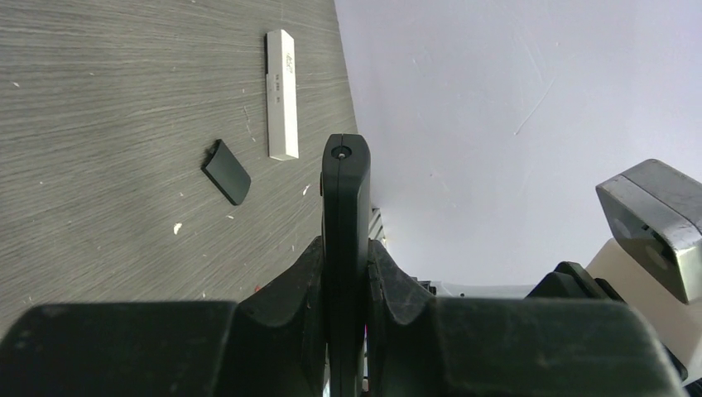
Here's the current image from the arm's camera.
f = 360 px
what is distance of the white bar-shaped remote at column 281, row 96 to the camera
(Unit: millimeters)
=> 414 mm
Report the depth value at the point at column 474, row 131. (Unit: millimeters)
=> 705 mm
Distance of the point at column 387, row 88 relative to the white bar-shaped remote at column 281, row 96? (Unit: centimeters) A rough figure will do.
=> 36 cm
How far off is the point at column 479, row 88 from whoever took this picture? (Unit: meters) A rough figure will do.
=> 0.68 m
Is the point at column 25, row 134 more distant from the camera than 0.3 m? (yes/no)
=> no
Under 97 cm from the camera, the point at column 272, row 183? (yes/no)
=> yes
